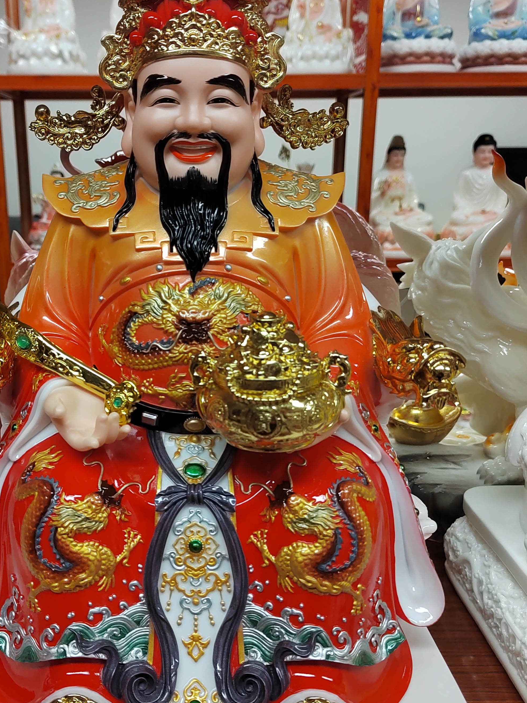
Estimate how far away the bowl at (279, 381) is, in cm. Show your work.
Edge pixels: (189, 370), (351, 370)
Physical span ≈ 11.0 cm
Apparent span = 351 - 189 = 162 px
Focal length ≈ 690 px
Depth = focal length * physical span / apparent span = 690 * 11.0 / 162 = 46.9 cm
